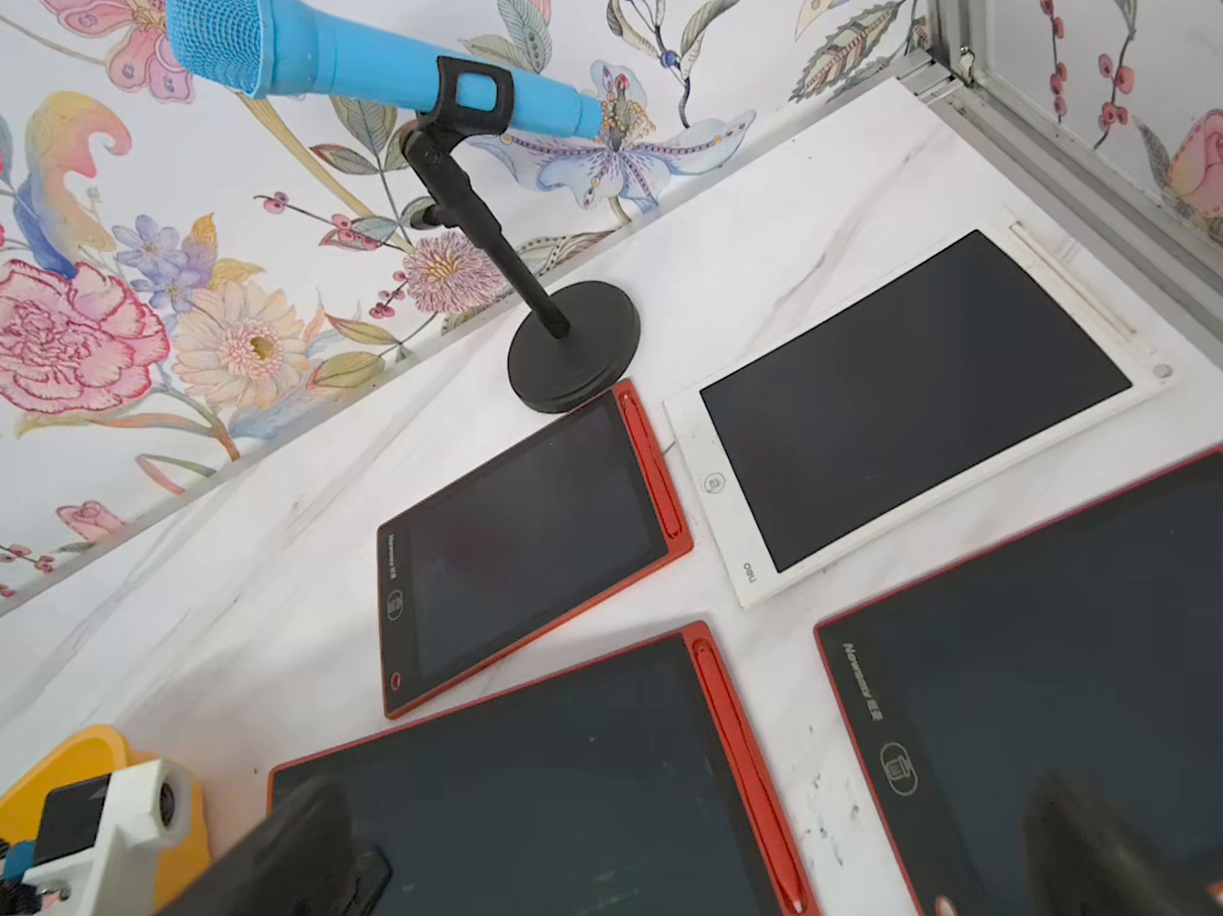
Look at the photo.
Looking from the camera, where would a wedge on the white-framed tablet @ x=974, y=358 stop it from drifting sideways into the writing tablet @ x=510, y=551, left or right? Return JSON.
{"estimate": "left"}

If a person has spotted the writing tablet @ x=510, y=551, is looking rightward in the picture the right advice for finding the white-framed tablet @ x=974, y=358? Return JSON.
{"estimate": "yes"}

